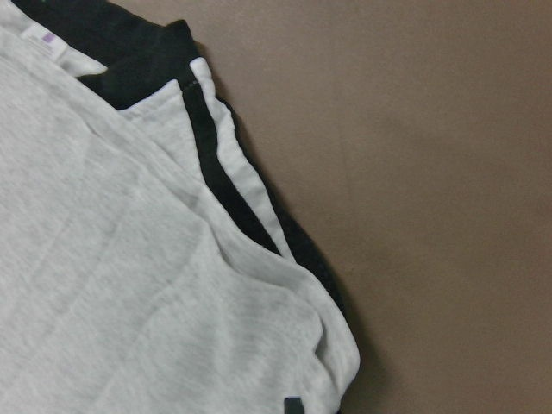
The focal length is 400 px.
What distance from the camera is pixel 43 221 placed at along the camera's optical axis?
0.224 m

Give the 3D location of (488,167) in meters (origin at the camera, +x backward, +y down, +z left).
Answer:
(-0.164, -0.016, -0.087)

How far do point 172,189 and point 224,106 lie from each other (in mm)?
49

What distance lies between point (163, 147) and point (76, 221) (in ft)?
0.215

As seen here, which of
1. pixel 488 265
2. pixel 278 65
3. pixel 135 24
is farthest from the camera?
pixel 135 24

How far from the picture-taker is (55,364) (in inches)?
8.61

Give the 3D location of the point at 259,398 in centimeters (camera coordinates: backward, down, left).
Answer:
(-18.0, 8.7, 0.8)

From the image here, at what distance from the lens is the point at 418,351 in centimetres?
17.2

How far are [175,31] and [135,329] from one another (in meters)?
0.154

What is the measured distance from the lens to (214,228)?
195mm

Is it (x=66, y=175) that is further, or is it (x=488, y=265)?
(x=66, y=175)

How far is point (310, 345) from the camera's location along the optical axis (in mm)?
172

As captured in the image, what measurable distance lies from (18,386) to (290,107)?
216 millimetres

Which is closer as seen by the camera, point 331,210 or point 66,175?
point 331,210

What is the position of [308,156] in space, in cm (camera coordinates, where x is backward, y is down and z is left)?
(-18.4, -2.3, -1.4)

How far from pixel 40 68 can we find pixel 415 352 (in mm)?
245

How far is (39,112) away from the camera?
0.226 m

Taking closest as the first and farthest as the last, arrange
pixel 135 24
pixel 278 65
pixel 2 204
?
pixel 278 65
pixel 135 24
pixel 2 204

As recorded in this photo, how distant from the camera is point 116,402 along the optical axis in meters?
0.208

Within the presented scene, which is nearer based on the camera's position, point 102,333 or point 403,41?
point 403,41

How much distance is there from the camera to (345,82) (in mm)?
180

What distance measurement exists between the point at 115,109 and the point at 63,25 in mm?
61

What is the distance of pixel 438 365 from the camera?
170 millimetres
